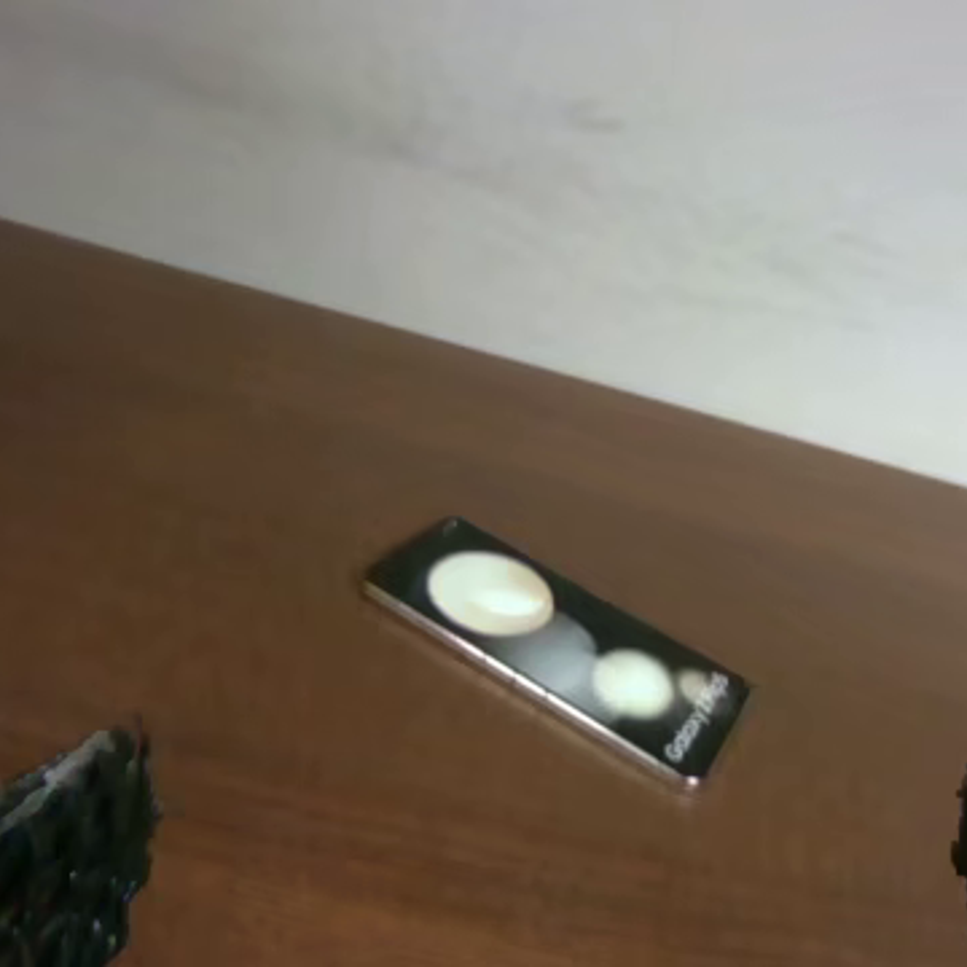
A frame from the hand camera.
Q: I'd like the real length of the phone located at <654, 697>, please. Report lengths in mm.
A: 166 mm
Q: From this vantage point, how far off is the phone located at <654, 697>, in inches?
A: 14 in
